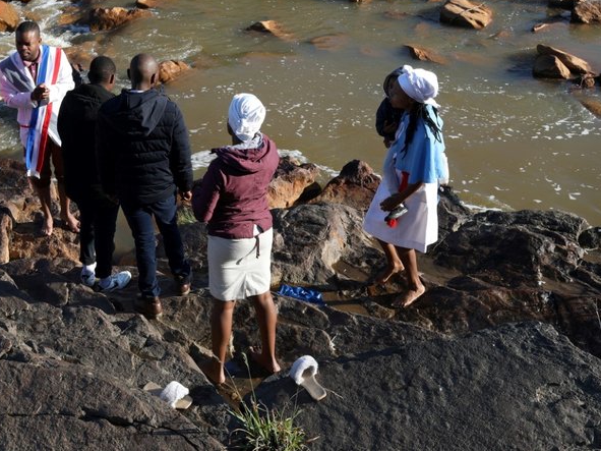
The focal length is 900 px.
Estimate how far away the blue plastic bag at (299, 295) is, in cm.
493.8
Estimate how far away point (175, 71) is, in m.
9.73
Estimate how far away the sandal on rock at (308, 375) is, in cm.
373.0
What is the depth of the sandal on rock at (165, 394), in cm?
370.7
